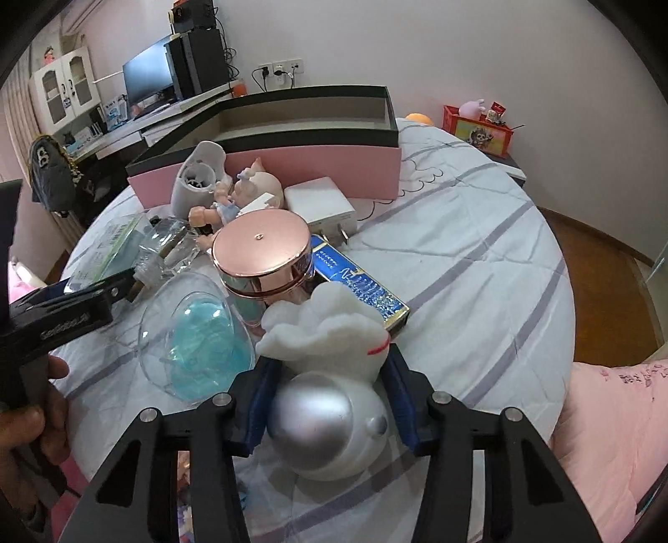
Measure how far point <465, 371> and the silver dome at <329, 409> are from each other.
7.3 centimeters

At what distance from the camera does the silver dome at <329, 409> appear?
7.9 centimeters

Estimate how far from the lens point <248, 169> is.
16.5 centimeters

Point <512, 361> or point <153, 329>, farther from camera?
point <153, 329>

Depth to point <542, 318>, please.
12.0 centimeters

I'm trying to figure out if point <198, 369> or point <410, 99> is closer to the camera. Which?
point <198, 369>

